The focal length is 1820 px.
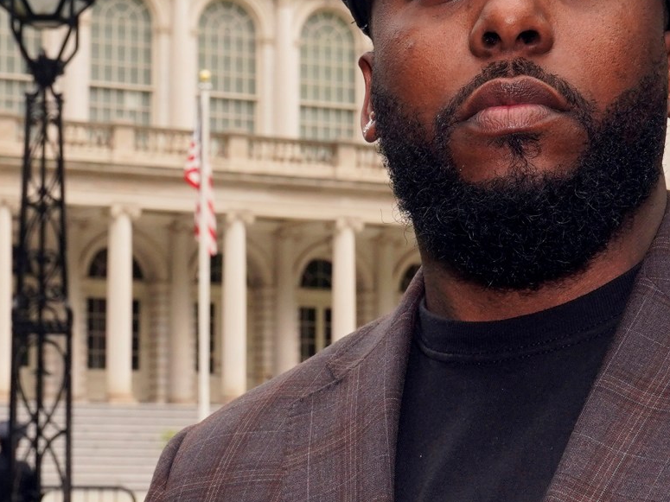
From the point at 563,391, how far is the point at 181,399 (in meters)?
39.6

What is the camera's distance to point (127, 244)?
39521 millimetres

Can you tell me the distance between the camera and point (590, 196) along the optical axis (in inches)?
83.9

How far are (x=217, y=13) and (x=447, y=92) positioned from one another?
42.7 metres

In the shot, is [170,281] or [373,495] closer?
[373,495]

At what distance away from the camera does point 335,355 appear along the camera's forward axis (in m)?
2.51

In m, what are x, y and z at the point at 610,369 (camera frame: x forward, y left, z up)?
(2.10, -0.32, -0.14)

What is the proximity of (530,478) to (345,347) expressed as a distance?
1.61 ft

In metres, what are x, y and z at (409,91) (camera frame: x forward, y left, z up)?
(2.20, -0.09, 0.19)

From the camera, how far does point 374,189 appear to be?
42.1m

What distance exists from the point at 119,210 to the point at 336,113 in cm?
798

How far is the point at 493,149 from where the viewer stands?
7.00 ft

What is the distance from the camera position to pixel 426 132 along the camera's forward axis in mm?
2186

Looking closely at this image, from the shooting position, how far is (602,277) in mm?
2233

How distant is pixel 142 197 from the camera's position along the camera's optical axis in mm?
39648

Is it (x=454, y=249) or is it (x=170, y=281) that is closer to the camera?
(x=454, y=249)

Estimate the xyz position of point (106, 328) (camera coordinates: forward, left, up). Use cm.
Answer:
(4218, 529, -180)

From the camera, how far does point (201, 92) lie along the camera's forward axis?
31048mm

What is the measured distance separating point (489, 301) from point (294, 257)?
4159 cm

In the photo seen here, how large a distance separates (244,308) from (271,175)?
307cm
